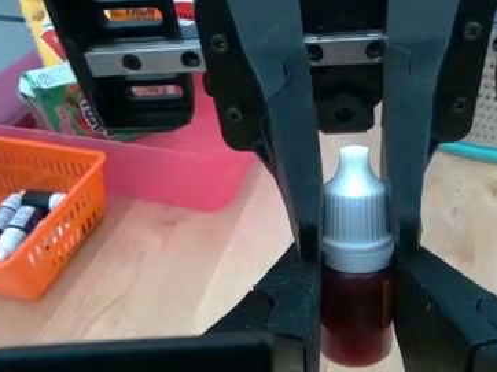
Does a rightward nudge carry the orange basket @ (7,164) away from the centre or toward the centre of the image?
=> toward the centre
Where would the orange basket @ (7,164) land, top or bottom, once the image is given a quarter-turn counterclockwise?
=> bottom
